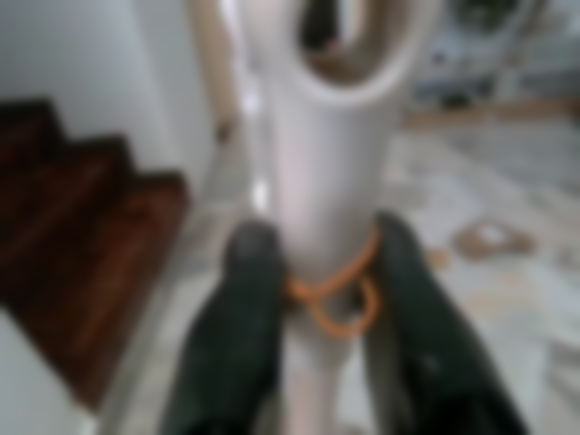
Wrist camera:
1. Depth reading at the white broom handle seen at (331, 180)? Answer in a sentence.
The camera depth at the white broom handle seen at (331, 180) is 6.7 cm.
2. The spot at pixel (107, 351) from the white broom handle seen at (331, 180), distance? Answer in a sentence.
distance from the spot at pixel (107, 351) to the white broom handle seen at (331, 180) is roughly 94.0 cm
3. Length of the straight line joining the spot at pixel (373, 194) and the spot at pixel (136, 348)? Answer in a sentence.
The spot at pixel (373, 194) and the spot at pixel (136, 348) sit about 103.4 cm from each other.
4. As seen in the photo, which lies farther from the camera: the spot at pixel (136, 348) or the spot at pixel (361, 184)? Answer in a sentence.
For the spot at pixel (136, 348) versus the spot at pixel (361, 184), the deeper object is the spot at pixel (136, 348).
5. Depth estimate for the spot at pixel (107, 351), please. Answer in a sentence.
The camera depth at the spot at pixel (107, 351) is 84.6 cm.
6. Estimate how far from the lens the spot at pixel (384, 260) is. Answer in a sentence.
The distance between the lens and the spot at pixel (384, 260) is 7.5 cm.
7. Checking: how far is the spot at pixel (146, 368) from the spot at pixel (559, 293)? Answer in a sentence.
A straight line from the spot at pixel (146, 368) to the spot at pixel (559, 293) would be 115.0 cm long.
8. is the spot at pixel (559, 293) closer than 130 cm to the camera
yes
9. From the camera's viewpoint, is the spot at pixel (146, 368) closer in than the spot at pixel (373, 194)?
no
